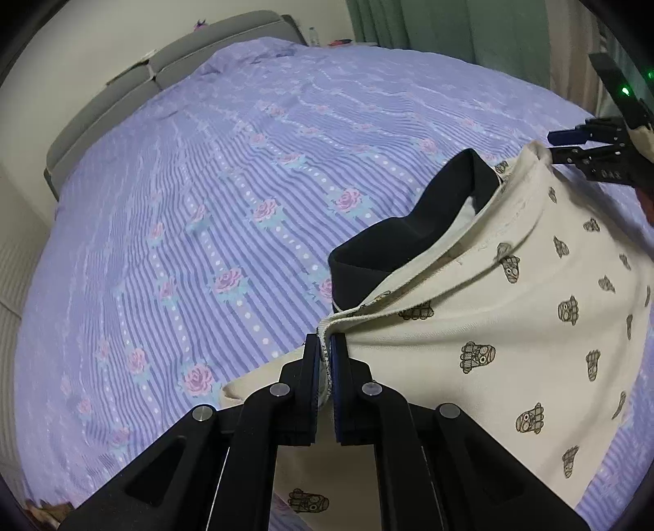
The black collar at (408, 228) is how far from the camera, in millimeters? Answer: About 150 mm
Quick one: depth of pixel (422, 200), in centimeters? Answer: About 16.6 cm
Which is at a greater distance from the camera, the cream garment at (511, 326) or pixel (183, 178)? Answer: Pixel (183, 178)
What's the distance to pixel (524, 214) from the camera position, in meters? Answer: About 0.135 m
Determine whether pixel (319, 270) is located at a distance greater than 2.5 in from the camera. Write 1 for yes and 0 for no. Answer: 1
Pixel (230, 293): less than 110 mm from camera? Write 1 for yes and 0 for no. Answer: 0
